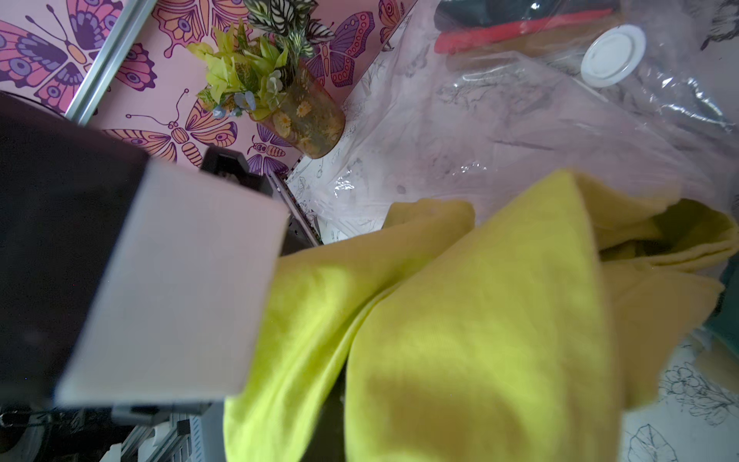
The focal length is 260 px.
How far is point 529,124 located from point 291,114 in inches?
17.49

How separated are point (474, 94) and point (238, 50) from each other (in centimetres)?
47.0

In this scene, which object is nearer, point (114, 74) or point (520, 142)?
point (520, 142)

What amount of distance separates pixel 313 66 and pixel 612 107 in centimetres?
61.5

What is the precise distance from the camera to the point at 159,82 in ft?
1.77

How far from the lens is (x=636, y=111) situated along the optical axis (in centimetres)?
31.3

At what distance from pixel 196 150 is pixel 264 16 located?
0.36 metres

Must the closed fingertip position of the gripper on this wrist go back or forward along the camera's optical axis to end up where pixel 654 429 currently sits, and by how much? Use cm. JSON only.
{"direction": "forward", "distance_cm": 13.8}

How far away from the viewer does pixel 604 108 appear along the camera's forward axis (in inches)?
13.15

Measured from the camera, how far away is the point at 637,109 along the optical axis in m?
0.31

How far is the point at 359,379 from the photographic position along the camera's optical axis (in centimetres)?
7.1

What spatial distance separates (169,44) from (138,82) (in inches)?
3.71

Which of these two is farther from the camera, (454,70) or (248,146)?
(248,146)

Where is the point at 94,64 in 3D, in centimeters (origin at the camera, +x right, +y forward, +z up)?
(-48.3, 46.4, 27.0)

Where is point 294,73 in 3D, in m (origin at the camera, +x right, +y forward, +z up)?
(-0.140, 0.529, 0.290)

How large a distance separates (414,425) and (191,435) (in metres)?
0.76

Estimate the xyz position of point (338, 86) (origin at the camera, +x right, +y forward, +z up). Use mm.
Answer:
(-69, 733, 369)

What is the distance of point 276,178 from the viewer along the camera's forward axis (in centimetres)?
75.5

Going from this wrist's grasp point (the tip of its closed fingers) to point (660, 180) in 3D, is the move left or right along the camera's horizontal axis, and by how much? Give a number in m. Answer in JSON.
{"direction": "right", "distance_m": 0.323}

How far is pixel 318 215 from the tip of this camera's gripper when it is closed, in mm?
519

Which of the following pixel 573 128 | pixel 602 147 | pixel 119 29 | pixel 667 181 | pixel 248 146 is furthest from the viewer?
pixel 248 146

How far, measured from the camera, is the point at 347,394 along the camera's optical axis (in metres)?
0.07

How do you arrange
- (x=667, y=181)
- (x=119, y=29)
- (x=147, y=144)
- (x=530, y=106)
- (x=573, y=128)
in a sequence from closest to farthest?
(x=667, y=181) < (x=573, y=128) < (x=530, y=106) < (x=119, y=29) < (x=147, y=144)

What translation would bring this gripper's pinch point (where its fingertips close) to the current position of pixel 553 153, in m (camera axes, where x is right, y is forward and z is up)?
(0.259, 0.257, 0.144)

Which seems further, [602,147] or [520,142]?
[520,142]

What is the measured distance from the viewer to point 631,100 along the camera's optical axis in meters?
0.32

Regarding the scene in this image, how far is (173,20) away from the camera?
501 mm
